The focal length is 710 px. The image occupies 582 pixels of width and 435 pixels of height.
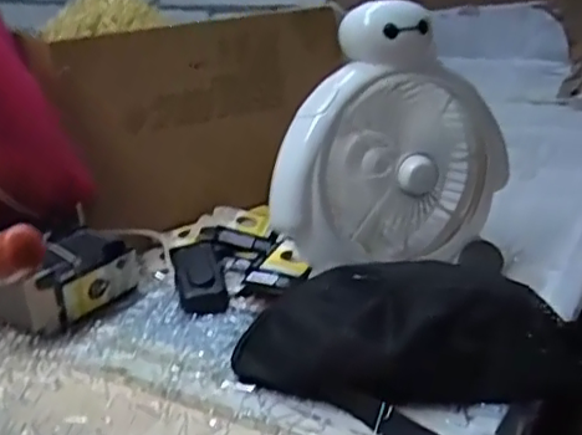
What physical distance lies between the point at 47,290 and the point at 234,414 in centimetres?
22.5

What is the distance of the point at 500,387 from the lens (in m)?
0.525

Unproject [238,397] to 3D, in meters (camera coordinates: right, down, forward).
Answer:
(-0.043, 0.146, 0.569)

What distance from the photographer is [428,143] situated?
791mm

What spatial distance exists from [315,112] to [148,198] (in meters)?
0.288

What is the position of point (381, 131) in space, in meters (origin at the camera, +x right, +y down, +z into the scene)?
(0.098, -0.094, 0.770)

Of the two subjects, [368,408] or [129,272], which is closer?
[368,408]

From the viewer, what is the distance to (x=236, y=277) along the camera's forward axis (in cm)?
77.2

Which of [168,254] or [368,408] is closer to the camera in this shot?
[368,408]

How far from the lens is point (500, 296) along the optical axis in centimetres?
52.2

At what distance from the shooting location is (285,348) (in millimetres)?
583

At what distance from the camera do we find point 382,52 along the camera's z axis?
70.2cm

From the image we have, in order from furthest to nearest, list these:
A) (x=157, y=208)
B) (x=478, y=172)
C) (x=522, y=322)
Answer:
1. (x=157, y=208)
2. (x=478, y=172)
3. (x=522, y=322)

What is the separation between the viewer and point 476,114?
2.390 ft

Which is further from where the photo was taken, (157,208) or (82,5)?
(82,5)

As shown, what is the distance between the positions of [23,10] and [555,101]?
153.5 cm

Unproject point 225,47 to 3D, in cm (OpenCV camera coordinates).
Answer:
(-7.6, -19.8, 82.6)

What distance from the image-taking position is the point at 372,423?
52.7 centimetres

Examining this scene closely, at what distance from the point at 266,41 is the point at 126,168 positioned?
0.225 m

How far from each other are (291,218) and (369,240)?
150 mm

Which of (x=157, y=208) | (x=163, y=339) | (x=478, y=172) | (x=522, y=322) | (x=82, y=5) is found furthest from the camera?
(x=82, y=5)

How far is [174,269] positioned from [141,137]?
16.1 centimetres

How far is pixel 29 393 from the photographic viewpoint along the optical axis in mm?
595
